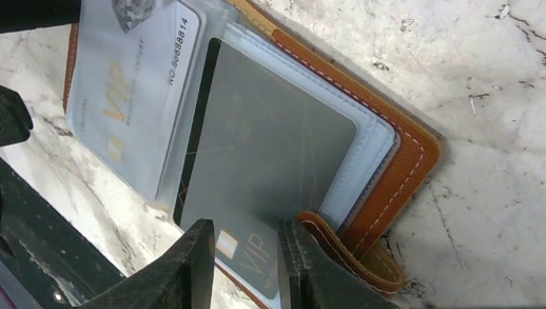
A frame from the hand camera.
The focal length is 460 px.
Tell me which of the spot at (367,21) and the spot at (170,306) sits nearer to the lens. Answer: Comparing the spot at (367,21) with the spot at (170,306), the nearer to the camera is the spot at (170,306).
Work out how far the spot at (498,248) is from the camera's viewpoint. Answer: The picture puts the spot at (498,248) at a depth of 118 mm.
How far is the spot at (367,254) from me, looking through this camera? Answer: From the lens, the spot at (367,254) is about 140 mm away.
